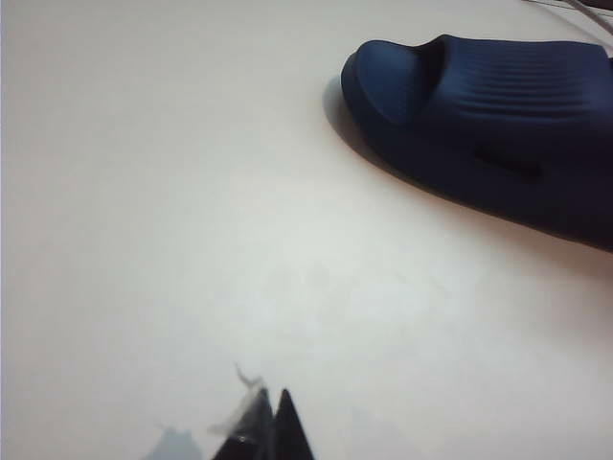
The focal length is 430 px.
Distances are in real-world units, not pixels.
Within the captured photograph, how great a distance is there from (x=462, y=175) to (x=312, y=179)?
8.6cm

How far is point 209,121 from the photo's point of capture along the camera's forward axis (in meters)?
0.264

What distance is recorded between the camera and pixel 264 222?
0.726ft

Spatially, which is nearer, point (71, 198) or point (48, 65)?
point (71, 198)

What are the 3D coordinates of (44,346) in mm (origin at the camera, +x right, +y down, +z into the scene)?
(-101, 43, 163)

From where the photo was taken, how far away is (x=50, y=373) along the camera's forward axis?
0.158 metres

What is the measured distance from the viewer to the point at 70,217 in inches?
7.96

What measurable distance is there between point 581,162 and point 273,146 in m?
0.167

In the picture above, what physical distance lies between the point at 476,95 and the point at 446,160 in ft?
0.122

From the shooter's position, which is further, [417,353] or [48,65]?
[48,65]

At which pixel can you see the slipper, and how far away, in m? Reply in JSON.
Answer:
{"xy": [497, 126], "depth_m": 0.230}

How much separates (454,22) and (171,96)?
0.966 ft

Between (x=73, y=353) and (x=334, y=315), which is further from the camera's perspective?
(x=334, y=315)

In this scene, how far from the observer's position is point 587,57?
0.237 meters

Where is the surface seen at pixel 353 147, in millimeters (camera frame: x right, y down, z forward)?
(25, -53, 274)

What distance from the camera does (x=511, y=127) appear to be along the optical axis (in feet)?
0.749

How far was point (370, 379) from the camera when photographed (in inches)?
7.00

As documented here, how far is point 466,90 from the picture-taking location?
237 millimetres
